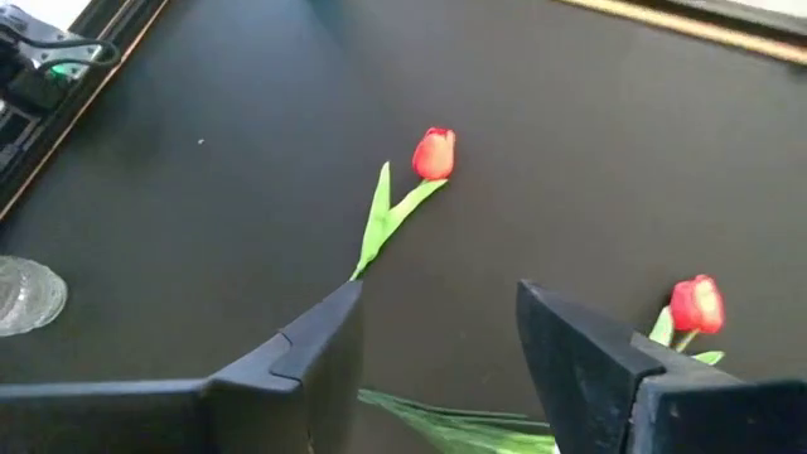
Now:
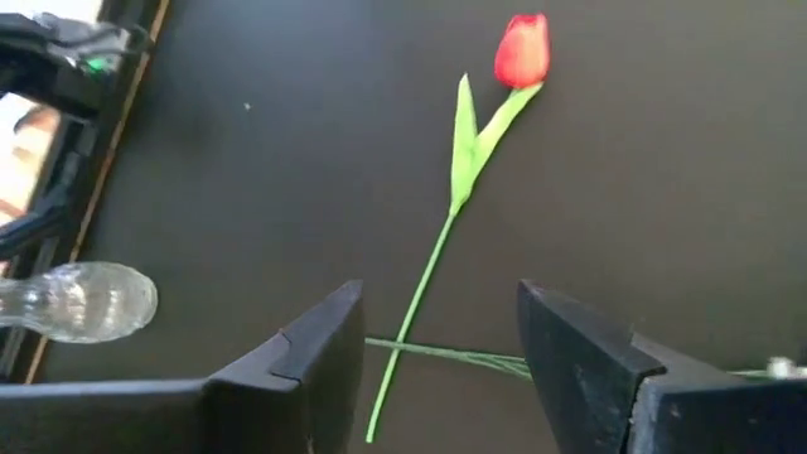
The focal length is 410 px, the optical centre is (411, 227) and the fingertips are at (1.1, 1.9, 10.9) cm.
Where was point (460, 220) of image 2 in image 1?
[366, 274]
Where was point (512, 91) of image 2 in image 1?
[423, 180]
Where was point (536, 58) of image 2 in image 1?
[444, 161]
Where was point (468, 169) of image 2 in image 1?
[378, 234]
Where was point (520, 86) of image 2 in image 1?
[429, 178]
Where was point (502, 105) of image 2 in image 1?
[413, 189]
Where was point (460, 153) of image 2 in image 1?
[374, 220]
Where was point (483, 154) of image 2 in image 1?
[393, 224]
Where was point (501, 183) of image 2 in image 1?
[405, 249]
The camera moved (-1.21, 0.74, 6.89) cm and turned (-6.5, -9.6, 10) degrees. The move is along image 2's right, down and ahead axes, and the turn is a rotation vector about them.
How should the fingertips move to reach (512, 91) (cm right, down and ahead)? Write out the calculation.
Same point in image 1: (423, 180)
Lens distortion: small
Without the rotation = (423, 180) rotated by (6.5, 9.6, -10) degrees = (480, 123)
Shift in x = 480 - 512 = -32 px
Pixels from centre = 480 - 411 = 69 px
Depth = (focal length · move right - pixels from centre · move ahead) / shift = (410 · (-1.21) - 69 · 6.89) / (-32) = (-496.1 - 475.41) / (-32) = -971.51 / (-32) = 30.4 cm
Right of the camera = (x - centre x) · depth / focal length = (512 - 411) · 30.4 / 410 = 7.5 cm
Down from the camera = (y - centre y) · depth / focal length = (91 - 227) · 30.4 / 410 = -10.1 cm
From the fingertips = (right, down, depth) - fingertips = (7.5, -10.1, 30.4) - (1.1, 1.9, 10.9) = (6.4, -12.0, 19.5) cm
Between the fingers? no
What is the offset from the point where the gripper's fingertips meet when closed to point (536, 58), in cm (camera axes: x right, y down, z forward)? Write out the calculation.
Same point in image 1: (444, 161)
Lens distortion: small
Without the rotation = (444, 161) rotated by (6.5, 9.6, -10) degrees = (499, 99)
Shift in y = 99 - 58 = 41 px
Pixels from centre = 99 - 227 = -128 px
Depth = (focal length · move down - pixels from centre · move ahead) / shift = (410 · 0.74 - (-128) · 6.89) / 41 = (303.4 - (-881.92)) / 41 = 1185.32 / 41 = 28.9 cm
Right of the camera = (x - centre x) · depth / focal length = (536 - 411) · 28.9 / 410 = 8.8 cm
Down from the camera = (y - centre y) · depth / focal length = (58 - 227) · 28.9 / 410 = -11.9 cm
From the fingertips = (right, down, depth) - fingertips = (8.8, -11.9, 28.9) - (1.1, 1.9, 10.9) = (7.7, -13.8, 18.0) cm
Between the fingers? no
